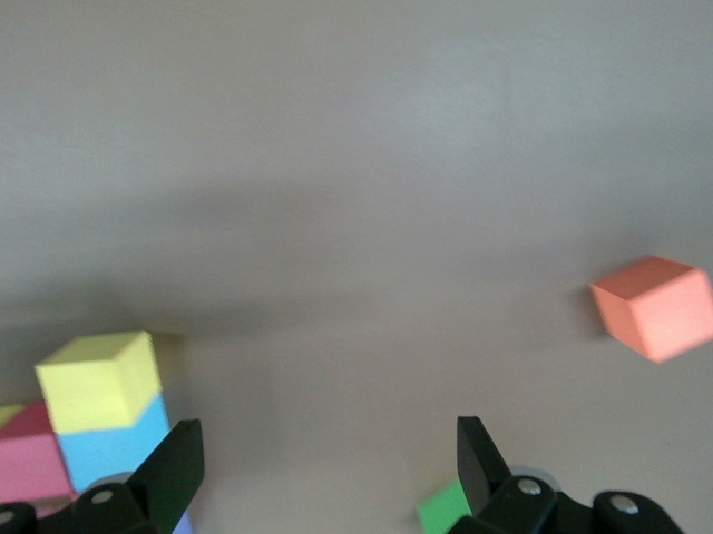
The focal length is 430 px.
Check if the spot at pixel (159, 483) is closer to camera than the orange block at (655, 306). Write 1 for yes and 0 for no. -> 1
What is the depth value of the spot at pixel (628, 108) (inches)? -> 14
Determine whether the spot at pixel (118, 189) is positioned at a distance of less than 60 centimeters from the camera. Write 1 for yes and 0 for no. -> 1
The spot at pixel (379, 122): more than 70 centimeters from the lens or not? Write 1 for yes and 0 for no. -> 0
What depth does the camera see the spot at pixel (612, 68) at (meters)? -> 0.35
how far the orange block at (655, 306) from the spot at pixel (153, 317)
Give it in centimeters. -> 43
